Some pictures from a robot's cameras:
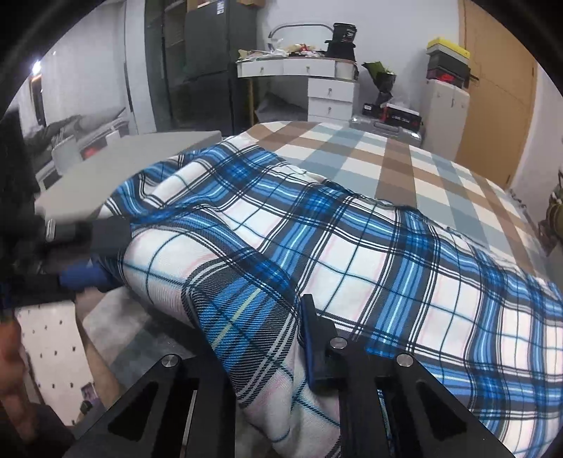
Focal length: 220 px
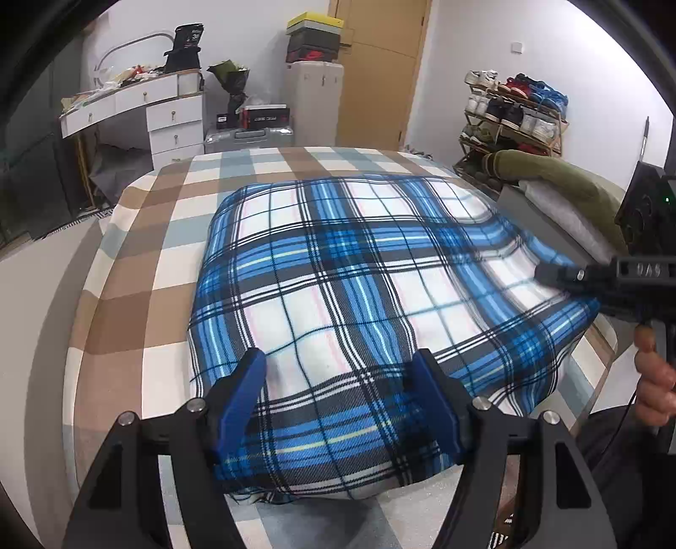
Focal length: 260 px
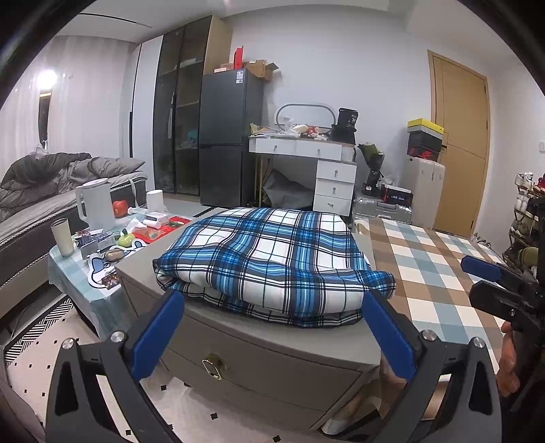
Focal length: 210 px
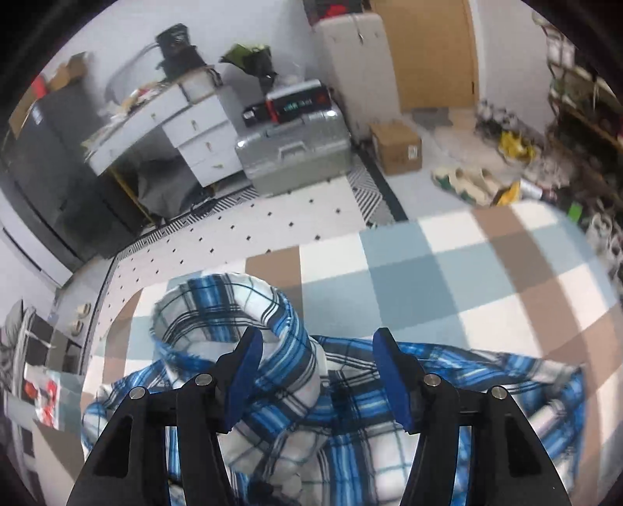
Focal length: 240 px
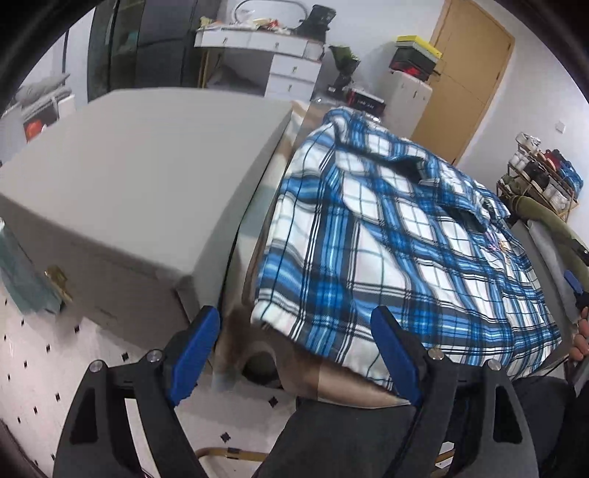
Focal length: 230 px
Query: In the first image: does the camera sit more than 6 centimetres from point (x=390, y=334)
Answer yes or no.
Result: Yes
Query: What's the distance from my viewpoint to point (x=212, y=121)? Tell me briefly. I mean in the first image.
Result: Roughly 161.3 centimetres from the viewpoint.
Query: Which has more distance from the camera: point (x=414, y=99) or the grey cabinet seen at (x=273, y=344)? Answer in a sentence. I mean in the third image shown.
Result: That would be point (x=414, y=99).
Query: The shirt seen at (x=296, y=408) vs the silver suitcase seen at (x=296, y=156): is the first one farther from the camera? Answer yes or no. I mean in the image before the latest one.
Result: No
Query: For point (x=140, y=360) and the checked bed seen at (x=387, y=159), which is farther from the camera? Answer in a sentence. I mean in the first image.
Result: That's the checked bed seen at (x=387, y=159).
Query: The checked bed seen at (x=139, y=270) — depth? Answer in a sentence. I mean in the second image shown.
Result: It's about 18.8 centimetres away.
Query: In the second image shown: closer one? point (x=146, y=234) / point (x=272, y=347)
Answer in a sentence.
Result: Point (x=272, y=347) is closer to the camera.
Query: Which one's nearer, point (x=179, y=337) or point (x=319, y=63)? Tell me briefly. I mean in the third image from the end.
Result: Should be point (x=179, y=337).
